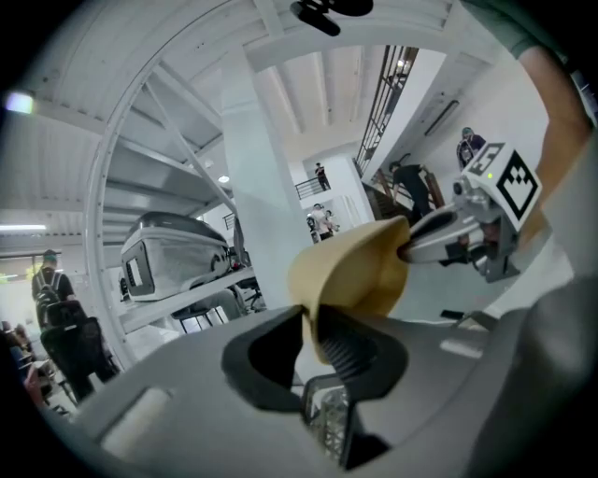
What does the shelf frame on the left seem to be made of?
It seems to be made of painted metal.
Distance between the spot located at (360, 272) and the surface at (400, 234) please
2.7 in.
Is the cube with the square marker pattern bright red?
No, it's white with black markings.
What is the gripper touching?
The gripper's black fingers are holding the edge of a curved tan object.
